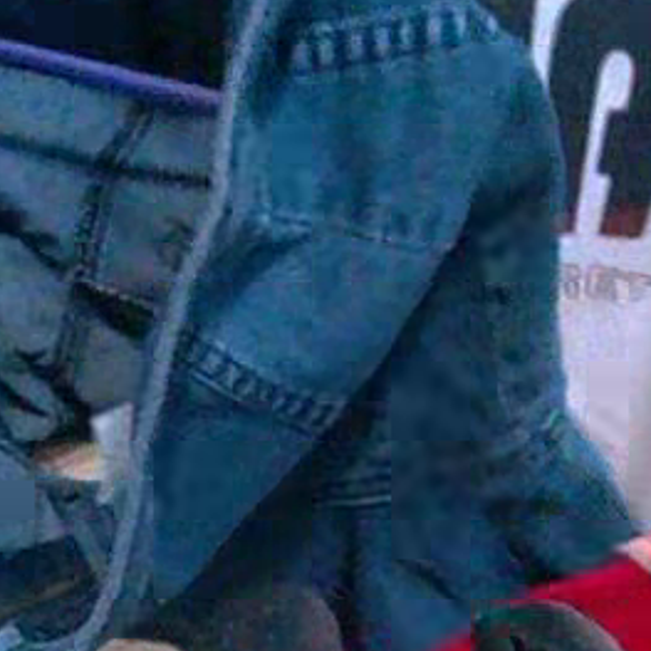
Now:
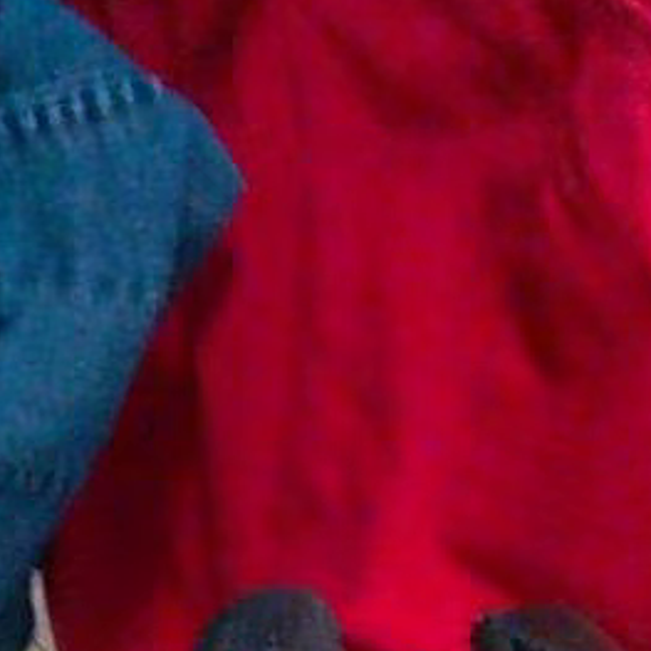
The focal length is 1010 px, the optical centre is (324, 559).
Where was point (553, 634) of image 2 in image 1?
on the gripper
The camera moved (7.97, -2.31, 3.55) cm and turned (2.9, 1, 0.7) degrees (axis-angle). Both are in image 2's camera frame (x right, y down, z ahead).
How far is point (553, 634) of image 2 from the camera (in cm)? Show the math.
Match in image 1: it moves with the camera, so can't triangulate
Estimated depth ~ 8.2 cm
